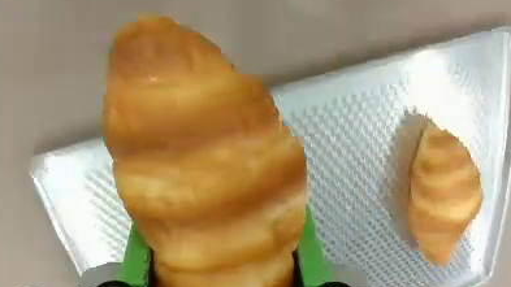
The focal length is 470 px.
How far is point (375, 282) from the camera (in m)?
0.427
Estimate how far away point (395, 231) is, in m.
0.406
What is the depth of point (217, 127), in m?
0.108
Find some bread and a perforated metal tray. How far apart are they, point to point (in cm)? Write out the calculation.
Bread: at (211, 178), depth ≈ 10.6 cm
Perforated metal tray: at (355, 114), depth ≈ 34.6 cm
Offset across the image ≈ 10.4 cm
Depth offset = 34.6 − 10.6 = 24.0 cm
Straight-line distance = √(offset across the image² + depth offset²) = √(10.4² + 24.0²) = 26.2 cm
